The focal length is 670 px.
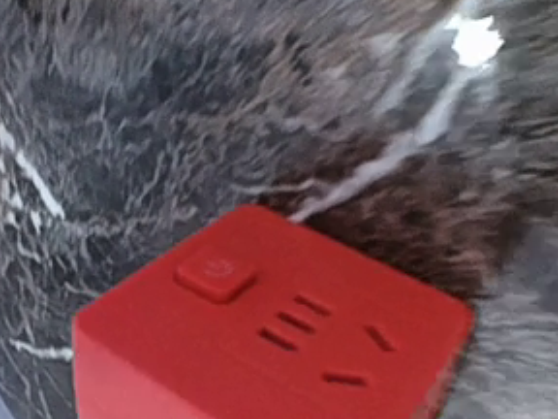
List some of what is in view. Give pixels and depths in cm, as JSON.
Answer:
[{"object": "red socket cube", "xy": [266, 412], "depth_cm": 10.2}]

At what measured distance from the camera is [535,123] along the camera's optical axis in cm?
11.3

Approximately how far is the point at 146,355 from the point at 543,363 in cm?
8.1

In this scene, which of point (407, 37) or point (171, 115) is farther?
point (171, 115)

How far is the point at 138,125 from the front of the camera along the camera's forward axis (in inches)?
6.62

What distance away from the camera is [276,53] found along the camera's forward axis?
0.14m

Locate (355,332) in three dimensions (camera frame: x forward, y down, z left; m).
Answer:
(0.121, 0.023, -0.014)

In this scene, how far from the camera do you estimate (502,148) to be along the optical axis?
11.8cm

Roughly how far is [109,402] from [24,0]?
0.395ft

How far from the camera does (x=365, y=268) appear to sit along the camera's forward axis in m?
0.14

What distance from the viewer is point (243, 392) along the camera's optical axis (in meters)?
0.10

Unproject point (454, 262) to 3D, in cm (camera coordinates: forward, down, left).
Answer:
(13.3, 1.1, -3.6)

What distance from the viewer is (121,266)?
0.640ft

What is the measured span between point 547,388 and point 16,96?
0.17m

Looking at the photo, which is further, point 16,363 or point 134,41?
point 16,363

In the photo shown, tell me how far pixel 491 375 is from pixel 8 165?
0.534ft

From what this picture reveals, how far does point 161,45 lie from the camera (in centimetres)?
15.4

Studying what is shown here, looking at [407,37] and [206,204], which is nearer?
[407,37]
